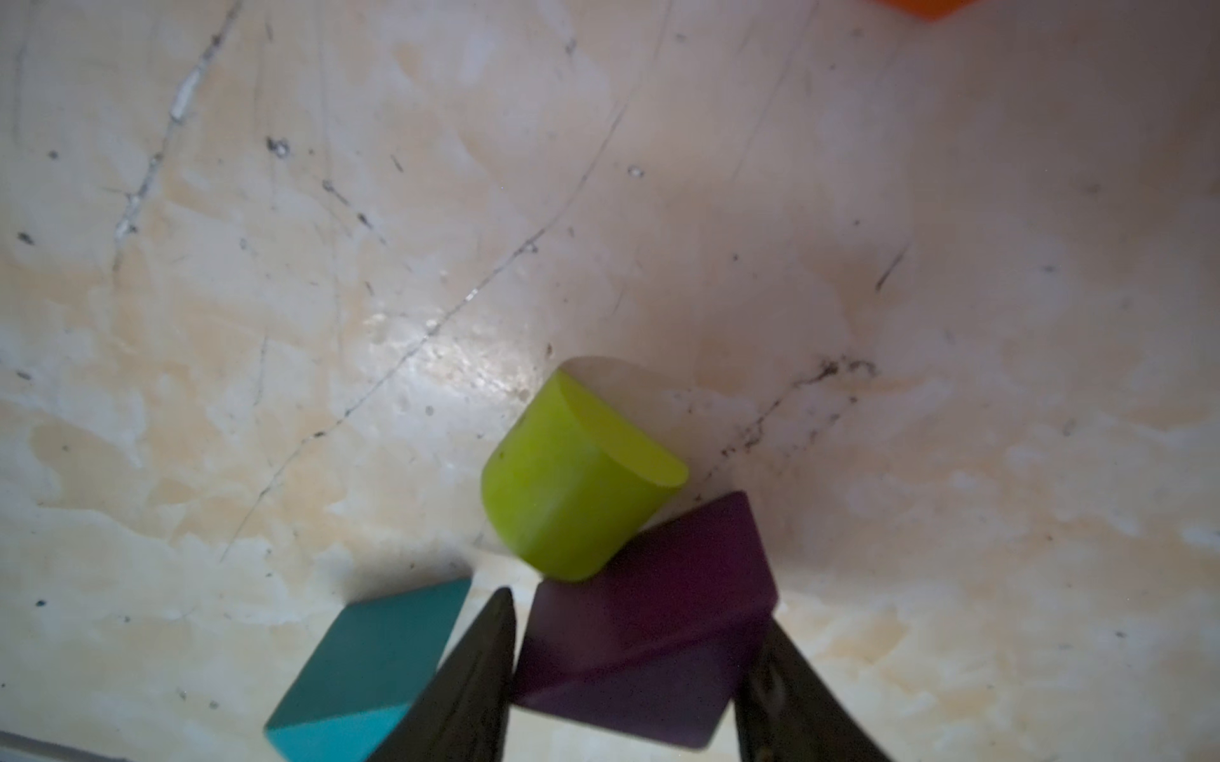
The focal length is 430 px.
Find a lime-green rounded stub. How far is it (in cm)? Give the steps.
Position in the image: (578, 477)
Edges: (520, 555), (625, 419)
Size in pixels = √((625 − 520)² + (555 − 419)²) = 172 px
Actual size ≈ 3.5 cm
Distance from the camera = focal length × actual size / size in pixels = 430 × 3.5 / 172 = 8.8 cm
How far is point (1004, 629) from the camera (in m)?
0.113
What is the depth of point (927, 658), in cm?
11.8
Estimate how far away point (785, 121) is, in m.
0.076
